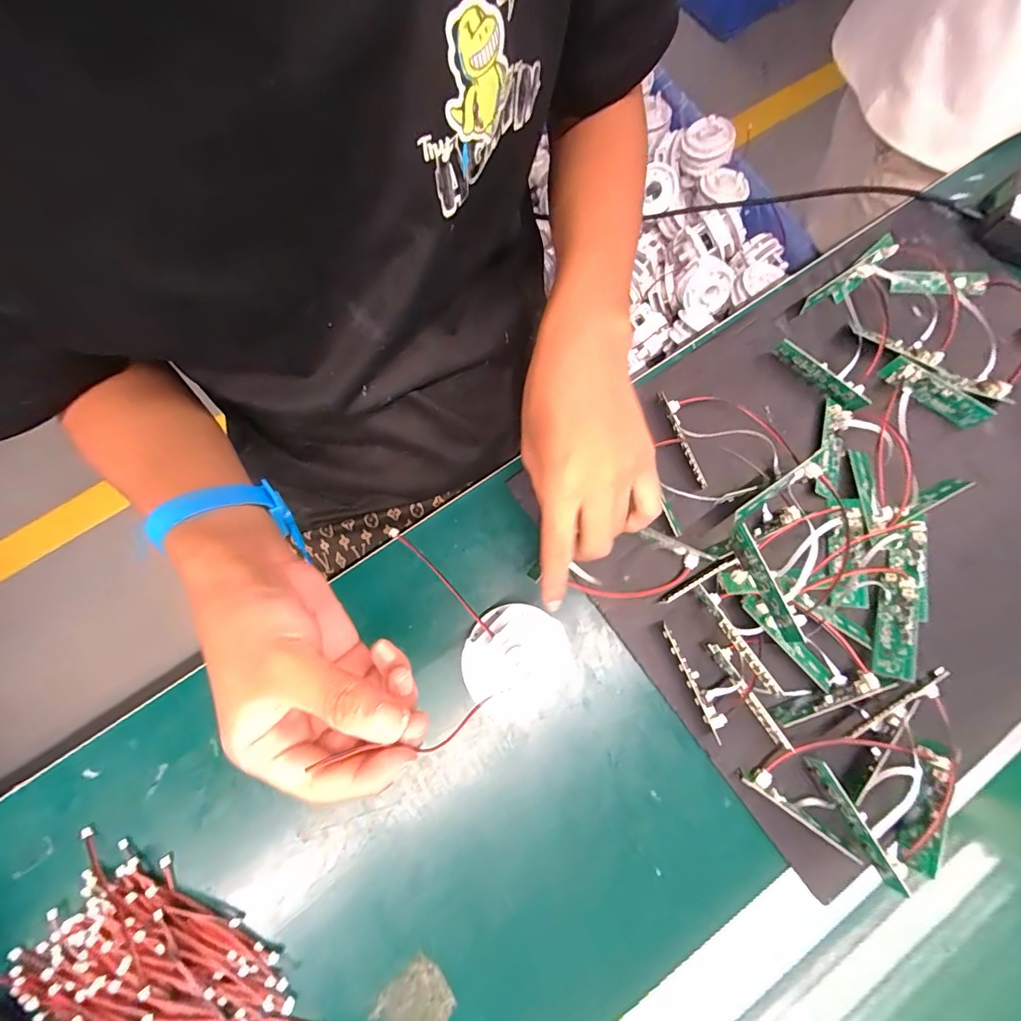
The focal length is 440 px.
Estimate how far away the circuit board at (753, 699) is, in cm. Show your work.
Endpoints: (714, 643), (784, 751)
Physical size: about 8.9 cm
Apparent size = sqrt((784 - 714)^2 + (751 - 643)^2) = 129 px
Distance = focal length * physical size / apparent size = 440 * 8.9 / 129 = 30.4 cm
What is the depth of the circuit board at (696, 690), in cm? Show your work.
Endpoints: (661, 626), (724, 727)
Physical size: about 8.2 cm
Apparent size = sqrt((724 - 661)^2 + (727 - 626)^2) = 119 px
Distance = focal length * physical size / apparent size = 440 * 8.2 / 119 = 30.3 cm
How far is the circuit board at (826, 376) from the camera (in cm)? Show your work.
Endpoints: (776, 346), (864, 407)
Physical size: about 8.7 cm
Apparent size = sqrt((864 - 776)^2 + (407 - 346)^2) = 107 px
Distance = focal length * physical size / apparent size = 440 * 8.7 / 107 = 35.8 cm
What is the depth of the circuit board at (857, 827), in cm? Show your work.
Endpoints: (811, 758), (903, 895)
Physical size: about 10.5 cm
Apparent size = sqrt((903 - 811)^2 + (895 - 758)^2) = 165 px
Distance = focal length * physical size / apparent size = 440 * 10.5 / 165 = 28.0 cm
